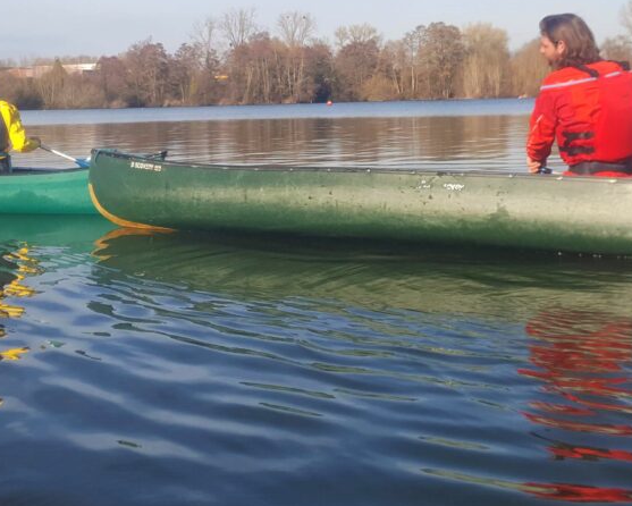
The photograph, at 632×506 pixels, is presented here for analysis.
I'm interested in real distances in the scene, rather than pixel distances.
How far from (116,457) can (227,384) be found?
0.79m

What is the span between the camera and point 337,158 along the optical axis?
15688 mm

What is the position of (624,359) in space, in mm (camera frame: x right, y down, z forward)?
(1314, 450, 4010)

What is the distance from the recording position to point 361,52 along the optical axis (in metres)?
71.7

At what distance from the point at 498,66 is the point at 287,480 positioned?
207 ft

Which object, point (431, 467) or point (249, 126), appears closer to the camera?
point (431, 467)

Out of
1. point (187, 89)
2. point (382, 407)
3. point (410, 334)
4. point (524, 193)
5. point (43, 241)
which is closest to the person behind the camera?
point (382, 407)

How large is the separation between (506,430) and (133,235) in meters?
5.66

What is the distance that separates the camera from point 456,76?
6763 cm

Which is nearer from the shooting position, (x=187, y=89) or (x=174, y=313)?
(x=174, y=313)

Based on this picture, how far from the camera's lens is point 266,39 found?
75.0m

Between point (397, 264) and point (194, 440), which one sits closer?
point (194, 440)

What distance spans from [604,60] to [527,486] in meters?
3.60

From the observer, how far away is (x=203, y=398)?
12.0 ft

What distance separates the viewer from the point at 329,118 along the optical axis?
37.9m

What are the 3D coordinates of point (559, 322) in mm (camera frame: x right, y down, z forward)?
(1223, 348, 4712)

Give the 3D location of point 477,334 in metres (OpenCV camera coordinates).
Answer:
(0.77, 0.39, 4.51)

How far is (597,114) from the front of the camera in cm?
583

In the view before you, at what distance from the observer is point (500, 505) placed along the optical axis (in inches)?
105

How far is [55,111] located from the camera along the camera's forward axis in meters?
63.2

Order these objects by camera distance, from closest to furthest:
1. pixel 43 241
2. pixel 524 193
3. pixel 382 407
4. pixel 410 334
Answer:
pixel 382 407 → pixel 410 334 → pixel 524 193 → pixel 43 241

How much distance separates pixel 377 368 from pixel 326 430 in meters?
0.75

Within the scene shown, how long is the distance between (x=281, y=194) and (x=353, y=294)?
179 cm
